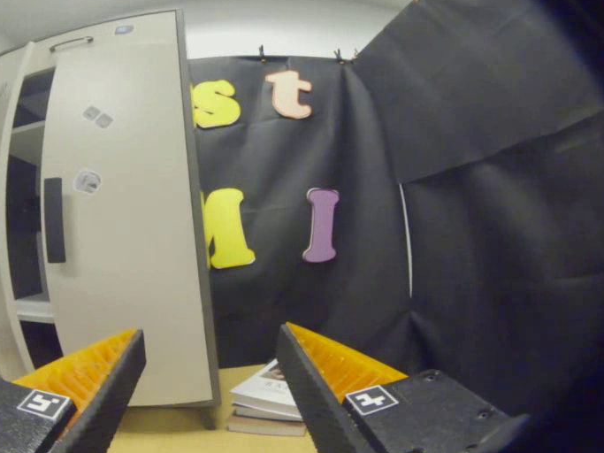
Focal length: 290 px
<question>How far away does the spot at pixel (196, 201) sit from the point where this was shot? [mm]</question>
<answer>422 mm.</answer>
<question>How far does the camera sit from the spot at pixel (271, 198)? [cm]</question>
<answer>95.9 cm.</answer>
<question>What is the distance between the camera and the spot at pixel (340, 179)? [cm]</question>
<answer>103.3 cm.</answer>
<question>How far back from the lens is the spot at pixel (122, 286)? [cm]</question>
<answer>37.1 cm.</answer>
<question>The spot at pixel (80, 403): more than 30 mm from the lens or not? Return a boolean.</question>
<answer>True</answer>
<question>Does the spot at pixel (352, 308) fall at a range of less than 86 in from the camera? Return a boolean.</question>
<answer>True</answer>
